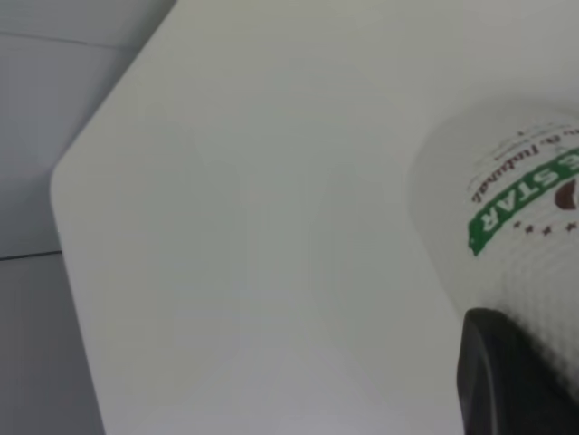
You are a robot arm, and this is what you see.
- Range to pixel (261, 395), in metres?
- 0.341 m.
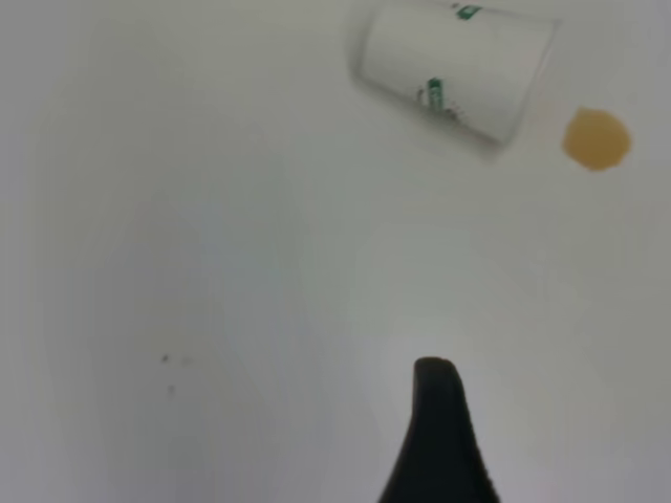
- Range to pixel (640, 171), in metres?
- 0.489 m.
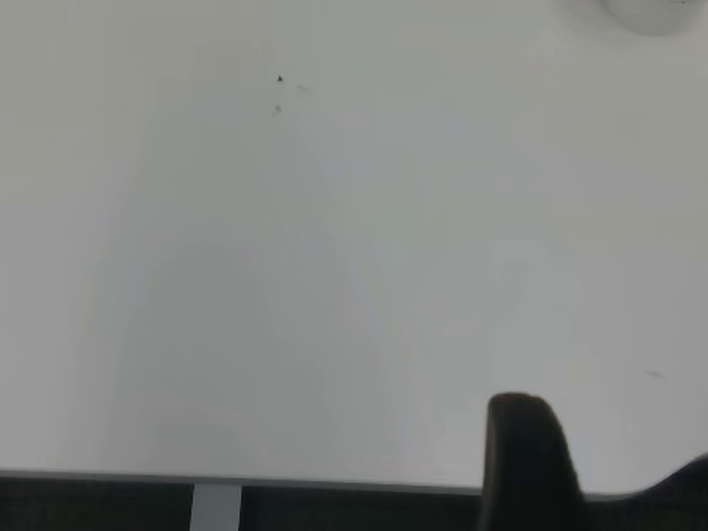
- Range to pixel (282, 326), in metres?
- 0.500 m.
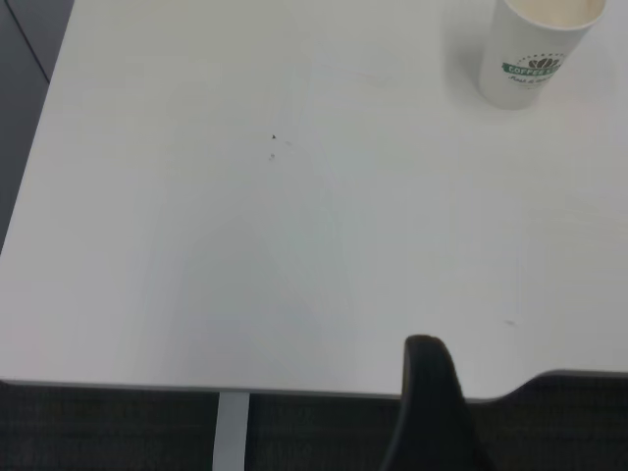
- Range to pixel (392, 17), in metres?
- 0.642 m.
